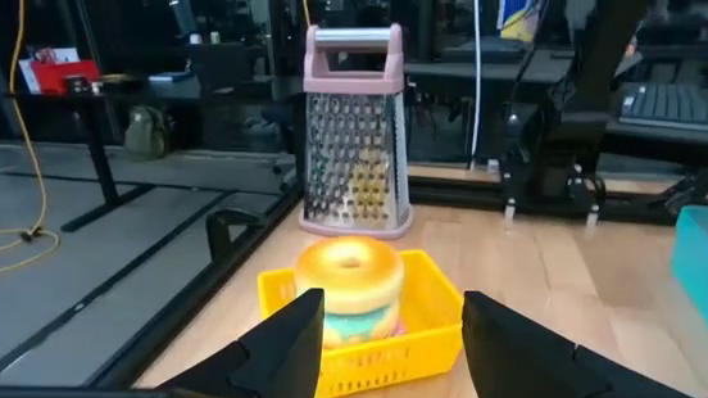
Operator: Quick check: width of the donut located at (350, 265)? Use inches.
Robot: Close to 3.1 inches.
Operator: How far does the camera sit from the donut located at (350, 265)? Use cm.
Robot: 30.7 centimetres, roughly.
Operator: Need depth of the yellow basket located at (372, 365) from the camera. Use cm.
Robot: Maybe 29.4 centimetres.
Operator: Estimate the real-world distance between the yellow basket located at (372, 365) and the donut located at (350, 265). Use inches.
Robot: Looks like 2.9 inches.
